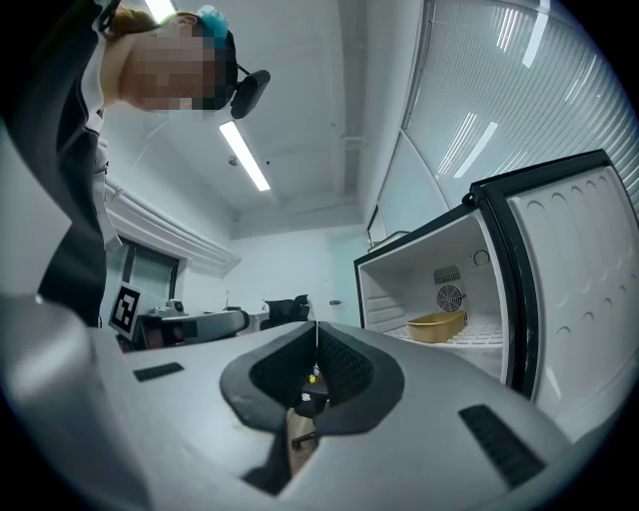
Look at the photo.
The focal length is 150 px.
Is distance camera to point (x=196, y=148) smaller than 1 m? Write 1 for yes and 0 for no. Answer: 0
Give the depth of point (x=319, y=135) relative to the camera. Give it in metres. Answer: 2.15 m
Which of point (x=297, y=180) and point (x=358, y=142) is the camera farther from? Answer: point (x=297, y=180)
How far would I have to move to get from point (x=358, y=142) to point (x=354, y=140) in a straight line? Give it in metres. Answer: 0.09 m
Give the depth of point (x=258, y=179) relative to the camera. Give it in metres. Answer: 2.12 m
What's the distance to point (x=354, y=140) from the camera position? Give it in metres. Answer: 2.09 m
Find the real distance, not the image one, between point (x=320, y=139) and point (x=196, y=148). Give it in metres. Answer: 2.15 m
